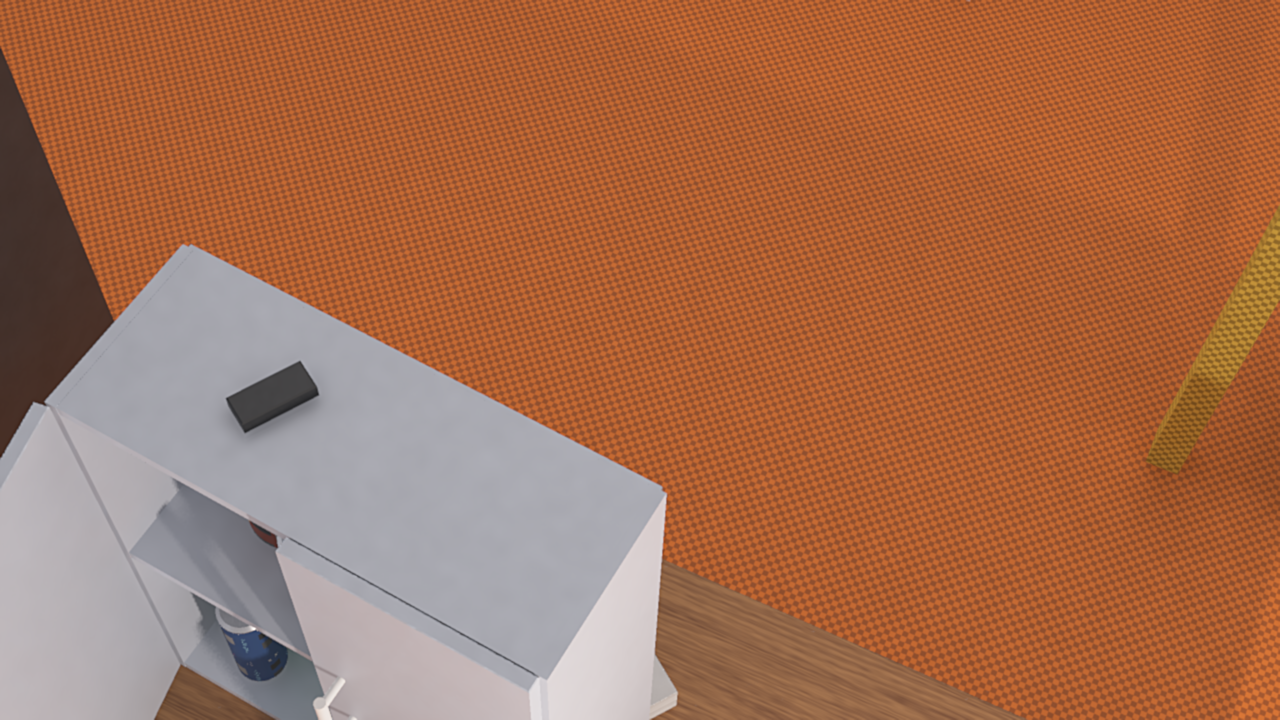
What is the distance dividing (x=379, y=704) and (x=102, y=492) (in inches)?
11.95

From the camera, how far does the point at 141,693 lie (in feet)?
5.877

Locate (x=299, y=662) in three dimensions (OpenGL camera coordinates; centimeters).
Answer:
(-35.7, -31.7, -187.3)

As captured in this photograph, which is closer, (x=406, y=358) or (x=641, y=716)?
(x=406, y=358)

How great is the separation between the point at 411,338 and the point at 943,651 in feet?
3.419

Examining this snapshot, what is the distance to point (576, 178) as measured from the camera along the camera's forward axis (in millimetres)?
3280

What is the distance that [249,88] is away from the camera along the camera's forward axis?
337.6 centimetres

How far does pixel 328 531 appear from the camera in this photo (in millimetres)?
1370

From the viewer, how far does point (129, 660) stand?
173.6 cm

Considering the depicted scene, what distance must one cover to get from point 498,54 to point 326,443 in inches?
83.73

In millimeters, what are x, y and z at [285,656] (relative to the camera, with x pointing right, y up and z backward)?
(-369, -309, -1858)

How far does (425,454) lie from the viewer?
1.408 meters

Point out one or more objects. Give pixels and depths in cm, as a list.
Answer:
- block (272,396): 141.4 cm

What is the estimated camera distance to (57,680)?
1584 millimetres

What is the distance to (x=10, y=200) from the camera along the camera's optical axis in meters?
1.847

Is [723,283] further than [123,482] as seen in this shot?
Yes

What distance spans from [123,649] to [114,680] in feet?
0.101
